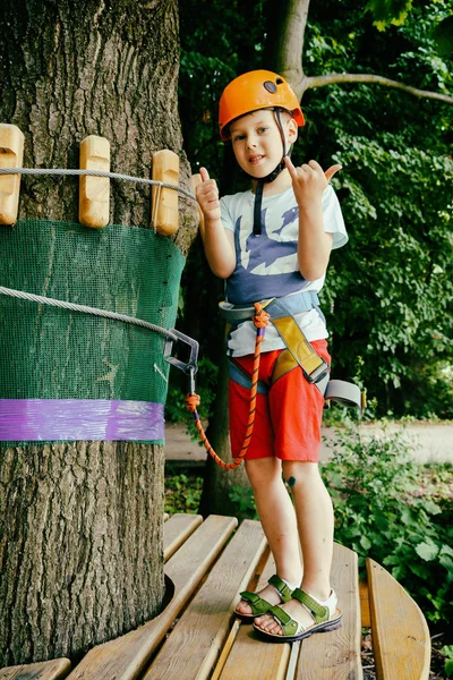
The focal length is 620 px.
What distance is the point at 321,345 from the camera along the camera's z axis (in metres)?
2.05

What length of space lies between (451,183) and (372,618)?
4705mm

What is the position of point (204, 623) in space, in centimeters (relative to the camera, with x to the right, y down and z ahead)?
(-6, 83, 182)

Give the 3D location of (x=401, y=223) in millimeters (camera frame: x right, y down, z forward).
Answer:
(1823, -1209, 6484)

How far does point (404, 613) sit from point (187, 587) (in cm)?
71

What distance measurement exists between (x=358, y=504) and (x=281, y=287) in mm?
2653

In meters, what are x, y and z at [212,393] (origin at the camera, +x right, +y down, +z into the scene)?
(-0.17, 0.66, 7.59)

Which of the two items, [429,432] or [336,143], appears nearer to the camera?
[336,143]

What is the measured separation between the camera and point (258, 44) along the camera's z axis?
633 cm

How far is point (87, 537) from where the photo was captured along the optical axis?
1.70 m

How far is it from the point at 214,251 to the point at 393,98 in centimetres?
509

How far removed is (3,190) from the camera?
1637 mm

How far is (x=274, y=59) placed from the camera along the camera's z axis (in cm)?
457

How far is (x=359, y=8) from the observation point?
6.48 metres

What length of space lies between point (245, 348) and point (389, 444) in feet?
10.4

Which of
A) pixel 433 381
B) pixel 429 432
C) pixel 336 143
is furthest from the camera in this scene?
pixel 433 381

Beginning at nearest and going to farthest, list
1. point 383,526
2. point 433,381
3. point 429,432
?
point 383,526 → point 429,432 → point 433,381

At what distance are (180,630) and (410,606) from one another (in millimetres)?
763

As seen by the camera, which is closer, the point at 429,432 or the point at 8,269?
the point at 8,269

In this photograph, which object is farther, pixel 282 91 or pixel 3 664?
pixel 282 91

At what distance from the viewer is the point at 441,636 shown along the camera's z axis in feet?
10.9

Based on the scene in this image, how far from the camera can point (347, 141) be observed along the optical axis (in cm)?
534

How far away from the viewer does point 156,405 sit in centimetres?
193
